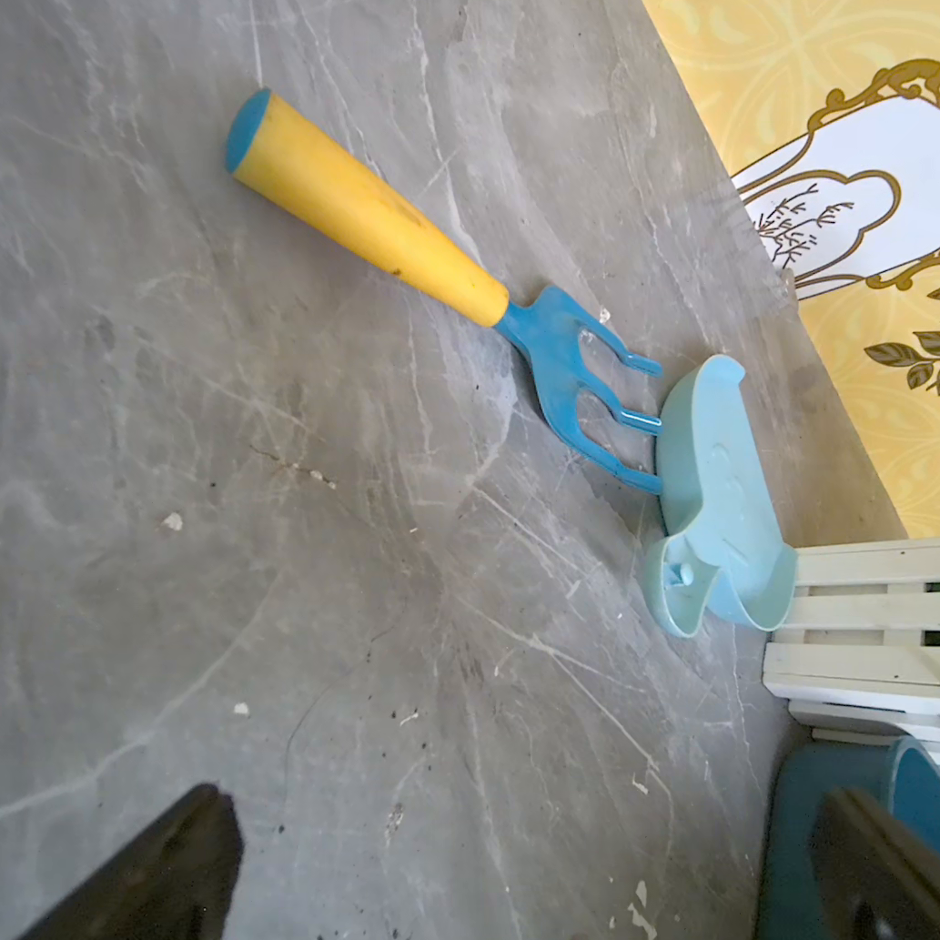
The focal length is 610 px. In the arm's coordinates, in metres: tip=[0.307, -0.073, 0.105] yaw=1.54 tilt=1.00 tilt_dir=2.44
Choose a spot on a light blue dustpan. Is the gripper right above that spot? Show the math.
Light blue dustpan: pixel (726, 512)
Where the gripper would land: (260, 746)
Error right in the image ≈ 0.266 m
Error up in the image ≈ 0.095 m
Image right, in the arm's axes = (cos(yaw), sin(yaw)) = (cos(1.54), sin(1.54)) = (0.031, 1.000)
Image up, in the arm's axes = (-sin(yaw), cos(yaw)) = (-1.000, 0.031)
Move = error right × image right + error up × image up = 0.266 × (0.031, 1.000) + 0.095 × (-1.000, 0.031) = (-0.087, 0.269) m
New position = tip + move = (0.307, -0.073) + (-0.087, 0.269) = (0.220, 0.196) m
Distance to move = √((-0.087)² + 0.269²) = 0.283 m
Lined up (within 0.02 m)? 0.283 ≥ 0.02, so no
